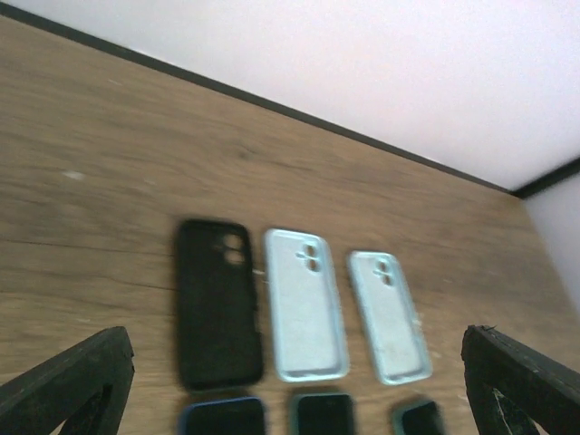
(1) Pixel (507, 256) is how far from the camera? Report lengths in inches. Round it.
Solution: 26 in.
(2) Distance of the black case at pixel (214, 304) from the lens? Report lengths in inches. Round it.
Solution: 12 in.
(3) Pixel (327, 360) — depth? Report lengths in inches. Round it.
Solution: 14 in.
(4) how far away is the black case at pixel (214, 304) from pixel (482, 16)
Report lengths in inches. Round it.
Solution: 18 in.
(5) What distance separates pixel (482, 16) from the camera? Report lengths in inches. Round it.
Solution: 17 in.
(6) what depth is pixel (198, 170) at
Report lengths in inches. Round it.
Solution: 15 in.
(7) distance from camera to pixel (291, 93)? Report lengths in inches. Round it.
Solution: 20 in.
(8) Need to know the nearer one: pixel (265, 326) or pixel (198, 94).
Solution: Pixel (265, 326).
